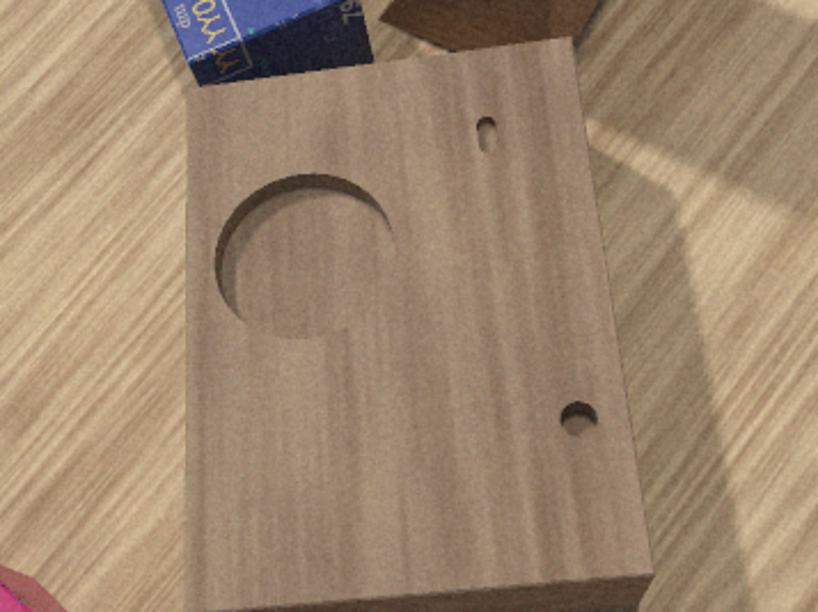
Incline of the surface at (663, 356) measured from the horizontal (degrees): 0
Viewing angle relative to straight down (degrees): 24
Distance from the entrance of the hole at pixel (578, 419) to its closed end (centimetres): 0.6
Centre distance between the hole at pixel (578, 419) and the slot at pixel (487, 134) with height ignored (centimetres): 7.2
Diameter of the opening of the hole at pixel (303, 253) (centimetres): 4.2
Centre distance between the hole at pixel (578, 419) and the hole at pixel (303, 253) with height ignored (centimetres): 7.3
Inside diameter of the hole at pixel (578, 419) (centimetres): 0.8
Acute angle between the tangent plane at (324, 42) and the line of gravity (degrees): 0
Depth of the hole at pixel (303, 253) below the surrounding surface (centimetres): 0.6
